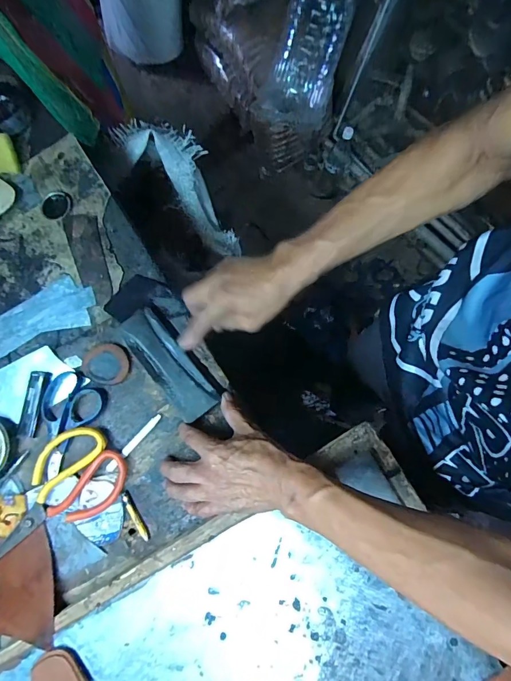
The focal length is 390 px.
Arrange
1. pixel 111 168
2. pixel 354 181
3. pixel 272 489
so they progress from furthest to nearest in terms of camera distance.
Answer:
pixel 354 181 > pixel 111 168 > pixel 272 489

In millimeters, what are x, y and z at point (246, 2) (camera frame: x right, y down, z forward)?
(-31, -1097, 1259)

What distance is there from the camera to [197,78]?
1.52 m

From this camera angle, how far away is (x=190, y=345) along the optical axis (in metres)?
0.47

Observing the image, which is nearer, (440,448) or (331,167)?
(440,448)

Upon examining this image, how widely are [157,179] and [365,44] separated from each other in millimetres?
1027

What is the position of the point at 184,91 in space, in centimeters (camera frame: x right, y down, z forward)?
(-28.9, -101.2, 157.7)

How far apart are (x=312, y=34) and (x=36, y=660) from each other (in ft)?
4.99

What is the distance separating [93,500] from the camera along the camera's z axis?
453mm

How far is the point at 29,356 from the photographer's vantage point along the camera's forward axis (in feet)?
1.60

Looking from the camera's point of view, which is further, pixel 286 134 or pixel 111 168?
pixel 286 134

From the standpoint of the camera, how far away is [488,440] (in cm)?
37.4

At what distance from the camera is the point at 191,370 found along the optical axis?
0.47 m

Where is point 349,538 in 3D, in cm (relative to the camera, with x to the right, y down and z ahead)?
(7.7, 16.3, 31.9)

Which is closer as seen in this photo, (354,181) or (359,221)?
(359,221)

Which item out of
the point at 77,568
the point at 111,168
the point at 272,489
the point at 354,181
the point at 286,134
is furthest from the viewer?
the point at 354,181

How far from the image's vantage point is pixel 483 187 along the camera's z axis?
37.3 centimetres

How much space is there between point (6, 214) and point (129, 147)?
0.25m

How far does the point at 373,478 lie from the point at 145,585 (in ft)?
0.88

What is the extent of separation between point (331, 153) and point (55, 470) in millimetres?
1256

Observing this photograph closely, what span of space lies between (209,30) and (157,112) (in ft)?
1.28

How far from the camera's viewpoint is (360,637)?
39.5 centimetres

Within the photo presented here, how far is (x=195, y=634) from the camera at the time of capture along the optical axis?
407 millimetres
